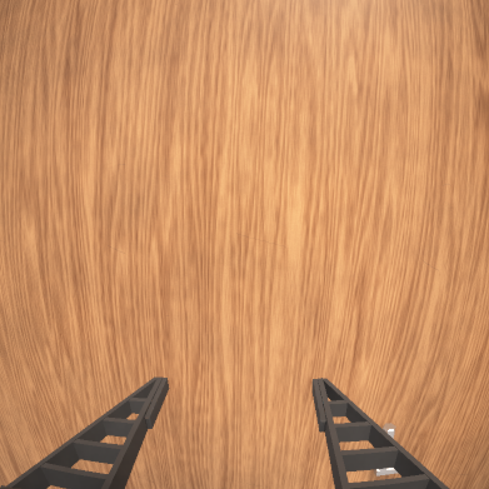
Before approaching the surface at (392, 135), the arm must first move 3.0 inches to the right and 3.7 inches up.
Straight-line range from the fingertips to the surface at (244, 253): 3.6 inches.
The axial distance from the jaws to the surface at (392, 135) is 3.5 inches.
